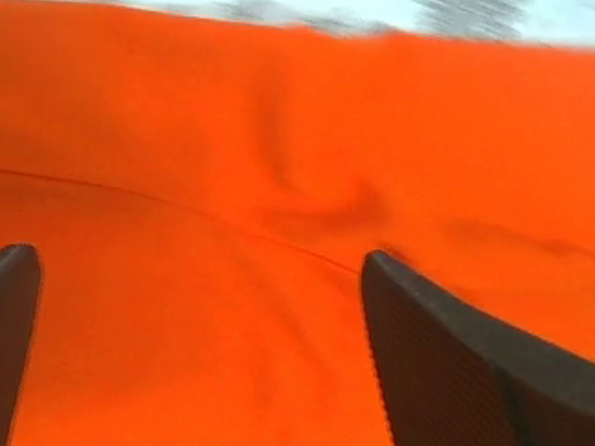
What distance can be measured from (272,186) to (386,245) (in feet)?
0.159

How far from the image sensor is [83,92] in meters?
0.210

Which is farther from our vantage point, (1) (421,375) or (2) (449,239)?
(2) (449,239)

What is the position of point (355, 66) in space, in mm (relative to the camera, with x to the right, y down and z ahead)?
(19, -52, 244)

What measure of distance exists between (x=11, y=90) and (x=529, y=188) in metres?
0.186

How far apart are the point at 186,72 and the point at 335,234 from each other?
0.074m

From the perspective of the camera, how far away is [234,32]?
22.8 cm

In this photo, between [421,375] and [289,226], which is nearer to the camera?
[421,375]

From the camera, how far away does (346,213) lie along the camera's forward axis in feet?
0.814

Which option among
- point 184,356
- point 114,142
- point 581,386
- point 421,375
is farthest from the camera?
point 184,356

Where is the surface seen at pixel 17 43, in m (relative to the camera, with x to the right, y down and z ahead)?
(-0.083, -0.053, 0.202)

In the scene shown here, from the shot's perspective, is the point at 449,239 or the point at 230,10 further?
the point at 449,239

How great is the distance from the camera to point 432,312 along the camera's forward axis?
0.364 feet

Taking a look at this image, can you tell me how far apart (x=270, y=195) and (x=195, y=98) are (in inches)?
1.59

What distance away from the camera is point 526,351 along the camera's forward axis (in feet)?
0.318

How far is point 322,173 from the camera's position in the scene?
0.243 metres

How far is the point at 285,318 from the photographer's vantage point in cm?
25.0

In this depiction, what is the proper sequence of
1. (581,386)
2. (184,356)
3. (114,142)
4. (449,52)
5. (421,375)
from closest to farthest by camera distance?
(581,386)
(421,375)
(114,142)
(184,356)
(449,52)

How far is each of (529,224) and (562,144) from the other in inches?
1.29

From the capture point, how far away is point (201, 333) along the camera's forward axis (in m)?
0.238

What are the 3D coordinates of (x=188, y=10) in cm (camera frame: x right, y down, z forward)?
(-3.5, -6.8, 22.4)

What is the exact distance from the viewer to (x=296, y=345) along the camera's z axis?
0.256 metres
